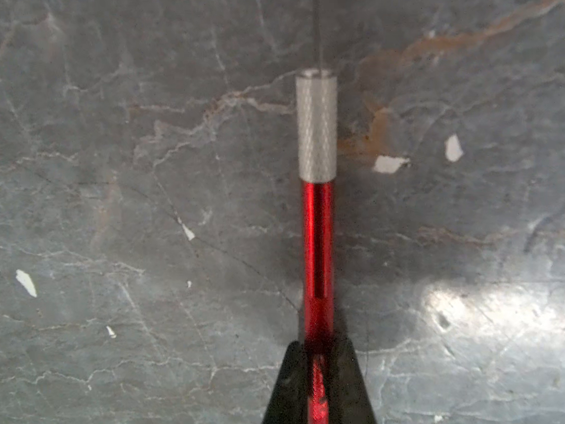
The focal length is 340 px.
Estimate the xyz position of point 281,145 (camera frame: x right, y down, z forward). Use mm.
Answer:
(0, -15, 80)

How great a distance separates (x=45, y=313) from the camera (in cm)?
13.4

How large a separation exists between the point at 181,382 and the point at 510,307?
4.13 inches

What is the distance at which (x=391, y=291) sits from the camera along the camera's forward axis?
0.087 m

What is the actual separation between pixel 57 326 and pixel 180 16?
11.2 centimetres

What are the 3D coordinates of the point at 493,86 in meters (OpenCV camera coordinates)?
(0.042, -0.023, 0.061)

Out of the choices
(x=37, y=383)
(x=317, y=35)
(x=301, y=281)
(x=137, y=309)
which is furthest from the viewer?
(x=37, y=383)

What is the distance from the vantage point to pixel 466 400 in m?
0.094

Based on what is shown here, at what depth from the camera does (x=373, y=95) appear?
6.9 cm

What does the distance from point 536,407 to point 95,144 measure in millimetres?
134

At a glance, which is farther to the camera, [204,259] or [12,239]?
[12,239]

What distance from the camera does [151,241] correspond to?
0.105m

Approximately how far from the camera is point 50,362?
0.145 m

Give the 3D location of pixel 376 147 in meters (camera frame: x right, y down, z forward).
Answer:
(0.021, -0.014, 0.073)

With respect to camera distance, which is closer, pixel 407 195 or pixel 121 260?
pixel 407 195

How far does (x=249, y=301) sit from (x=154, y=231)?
0.108 ft

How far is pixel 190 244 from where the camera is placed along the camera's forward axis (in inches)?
3.98

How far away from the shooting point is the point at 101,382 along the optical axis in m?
0.141

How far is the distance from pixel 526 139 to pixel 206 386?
11.7 cm

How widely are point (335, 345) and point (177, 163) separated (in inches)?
2.39

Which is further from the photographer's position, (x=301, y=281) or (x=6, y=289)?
(x=6, y=289)

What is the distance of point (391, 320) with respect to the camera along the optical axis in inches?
3.57

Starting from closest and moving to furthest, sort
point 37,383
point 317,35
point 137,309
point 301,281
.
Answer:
point 317,35 < point 301,281 < point 137,309 < point 37,383
